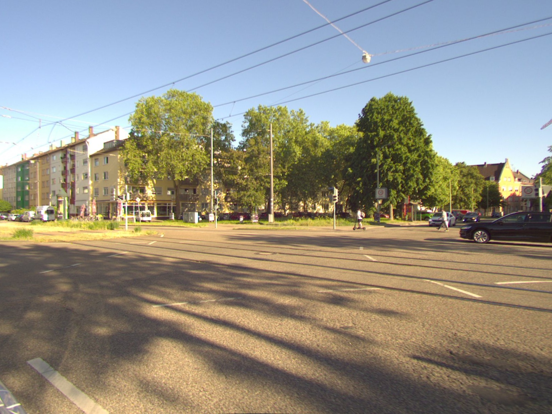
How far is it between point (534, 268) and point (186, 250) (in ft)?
34.5

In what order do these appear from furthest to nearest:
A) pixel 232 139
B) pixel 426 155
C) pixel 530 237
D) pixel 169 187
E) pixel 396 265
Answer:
pixel 169 187, pixel 232 139, pixel 426 155, pixel 530 237, pixel 396 265

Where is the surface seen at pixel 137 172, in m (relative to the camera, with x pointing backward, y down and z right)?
(-55.82, -5.61, -23.00)

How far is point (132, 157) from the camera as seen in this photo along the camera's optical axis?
54.7 metres

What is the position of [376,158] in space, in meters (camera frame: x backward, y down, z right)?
(-43.48, -5.91, 12.42)

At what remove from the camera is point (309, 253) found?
11.7m

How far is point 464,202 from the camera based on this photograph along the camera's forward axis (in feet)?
258

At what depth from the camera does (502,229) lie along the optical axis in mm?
15822

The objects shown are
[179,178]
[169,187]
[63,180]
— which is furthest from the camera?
[63,180]

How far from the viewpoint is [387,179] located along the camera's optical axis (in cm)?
4145

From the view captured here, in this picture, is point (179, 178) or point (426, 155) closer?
point (426, 155)

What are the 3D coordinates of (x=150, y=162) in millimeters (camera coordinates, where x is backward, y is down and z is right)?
(-54967, -7035, -20448)

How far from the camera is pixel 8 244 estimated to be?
1573cm

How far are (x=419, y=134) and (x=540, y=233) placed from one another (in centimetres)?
3257

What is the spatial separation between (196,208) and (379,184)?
3682 centimetres

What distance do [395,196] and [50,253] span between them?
39.3m

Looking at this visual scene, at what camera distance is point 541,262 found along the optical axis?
952cm

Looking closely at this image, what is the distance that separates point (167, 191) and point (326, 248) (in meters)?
56.2

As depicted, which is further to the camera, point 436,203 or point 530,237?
point 436,203

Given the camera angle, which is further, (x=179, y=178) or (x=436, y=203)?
(x=179, y=178)

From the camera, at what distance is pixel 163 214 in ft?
226

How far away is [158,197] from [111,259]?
5642cm

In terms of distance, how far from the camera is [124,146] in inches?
2438
